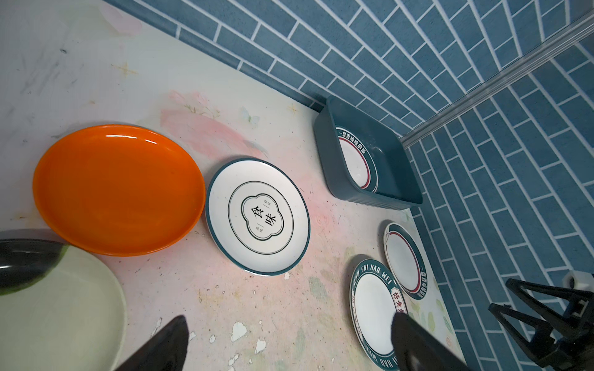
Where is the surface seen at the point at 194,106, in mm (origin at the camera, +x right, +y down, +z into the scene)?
(-157, -149, 344)

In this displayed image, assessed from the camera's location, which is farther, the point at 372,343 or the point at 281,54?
the point at 281,54

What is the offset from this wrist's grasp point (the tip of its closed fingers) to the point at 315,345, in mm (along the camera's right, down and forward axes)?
(41, 149, 218)

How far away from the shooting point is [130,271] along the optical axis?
0.721 ft

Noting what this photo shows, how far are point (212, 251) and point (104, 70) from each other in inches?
10.66

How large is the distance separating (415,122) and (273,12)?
58.7 centimetres

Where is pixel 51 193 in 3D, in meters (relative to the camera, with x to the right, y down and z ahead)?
(-0.225, -0.009, 0.197)

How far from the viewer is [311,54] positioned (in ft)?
1.516

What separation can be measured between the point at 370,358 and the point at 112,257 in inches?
15.50

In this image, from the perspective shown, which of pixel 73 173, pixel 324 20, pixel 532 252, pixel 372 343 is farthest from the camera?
pixel 532 252

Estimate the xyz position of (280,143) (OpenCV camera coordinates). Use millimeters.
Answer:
(-19, -114, 434)

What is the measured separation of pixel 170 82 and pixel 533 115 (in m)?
0.860

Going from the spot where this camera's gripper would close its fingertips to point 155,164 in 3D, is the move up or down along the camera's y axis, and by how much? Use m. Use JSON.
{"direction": "up", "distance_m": 0.096}

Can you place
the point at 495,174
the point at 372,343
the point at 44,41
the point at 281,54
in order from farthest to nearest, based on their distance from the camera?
the point at 495,174 > the point at 281,54 > the point at 372,343 > the point at 44,41

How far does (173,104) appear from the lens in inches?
12.75

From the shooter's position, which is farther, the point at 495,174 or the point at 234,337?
the point at 495,174

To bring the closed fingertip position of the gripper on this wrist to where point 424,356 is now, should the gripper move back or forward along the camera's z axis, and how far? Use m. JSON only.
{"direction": "back", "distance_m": 0.025}

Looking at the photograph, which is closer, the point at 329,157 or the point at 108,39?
the point at 108,39

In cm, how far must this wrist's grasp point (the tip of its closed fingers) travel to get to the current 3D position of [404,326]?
4.8

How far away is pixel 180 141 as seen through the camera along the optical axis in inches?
12.10

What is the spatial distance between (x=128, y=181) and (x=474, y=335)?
88.3 cm

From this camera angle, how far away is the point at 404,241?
0.585 meters

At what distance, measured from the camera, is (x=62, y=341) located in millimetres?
175

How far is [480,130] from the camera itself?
63.1 cm

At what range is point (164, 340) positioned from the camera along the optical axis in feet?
0.249

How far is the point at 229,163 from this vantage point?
1.052 ft

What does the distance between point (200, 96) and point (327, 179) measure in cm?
29.0
